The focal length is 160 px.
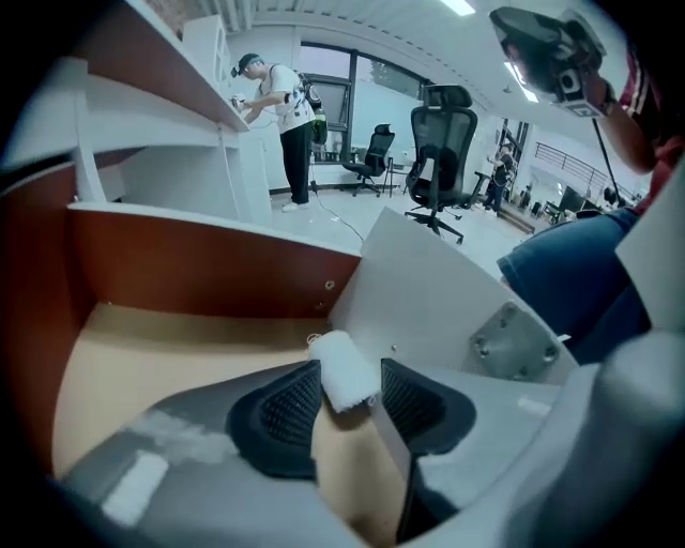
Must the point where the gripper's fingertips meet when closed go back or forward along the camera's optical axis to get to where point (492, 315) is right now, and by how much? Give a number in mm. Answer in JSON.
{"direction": "back", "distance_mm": 41}

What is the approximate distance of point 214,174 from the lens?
1.230 feet

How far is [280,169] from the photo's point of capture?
79.76 inches

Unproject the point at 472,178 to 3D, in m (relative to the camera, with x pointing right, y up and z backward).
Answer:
(0.899, 0.703, -0.855)

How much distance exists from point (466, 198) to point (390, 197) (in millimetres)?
1489

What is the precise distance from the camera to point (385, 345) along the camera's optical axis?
0.417ft

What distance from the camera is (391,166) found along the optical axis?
209.5cm

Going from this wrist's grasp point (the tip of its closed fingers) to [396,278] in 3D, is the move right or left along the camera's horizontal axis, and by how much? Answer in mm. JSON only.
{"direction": "right", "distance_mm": 34}

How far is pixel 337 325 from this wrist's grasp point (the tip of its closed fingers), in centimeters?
7.7

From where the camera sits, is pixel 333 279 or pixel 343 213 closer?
pixel 333 279

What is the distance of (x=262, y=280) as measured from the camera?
13.5 centimetres

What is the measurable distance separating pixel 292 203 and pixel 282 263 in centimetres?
180.1

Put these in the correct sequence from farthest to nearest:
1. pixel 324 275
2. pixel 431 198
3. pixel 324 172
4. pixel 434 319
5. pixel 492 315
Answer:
pixel 324 172
pixel 431 198
pixel 324 275
pixel 434 319
pixel 492 315

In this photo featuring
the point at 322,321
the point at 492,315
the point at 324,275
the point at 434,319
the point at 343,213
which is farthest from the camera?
the point at 343,213

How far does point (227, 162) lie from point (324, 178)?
2.217 metres

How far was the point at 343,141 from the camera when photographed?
230.8 centimetres

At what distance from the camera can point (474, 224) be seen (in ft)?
5.813

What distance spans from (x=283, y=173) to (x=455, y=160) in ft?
7.316

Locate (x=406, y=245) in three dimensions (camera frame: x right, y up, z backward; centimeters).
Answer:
(4.9, 2.6, -12.4)

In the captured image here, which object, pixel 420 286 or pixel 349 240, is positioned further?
pixel 349 240

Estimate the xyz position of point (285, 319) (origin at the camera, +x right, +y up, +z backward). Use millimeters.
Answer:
(-70, -49, -180)

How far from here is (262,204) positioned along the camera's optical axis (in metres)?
1.235

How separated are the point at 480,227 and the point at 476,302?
246.1cm

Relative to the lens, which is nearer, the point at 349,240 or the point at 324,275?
the point at 324,275

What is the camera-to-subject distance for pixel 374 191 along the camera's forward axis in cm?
230.4

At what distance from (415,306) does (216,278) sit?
0.161m

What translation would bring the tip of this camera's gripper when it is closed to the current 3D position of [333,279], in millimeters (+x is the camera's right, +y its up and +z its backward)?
(-20, 51, -58)
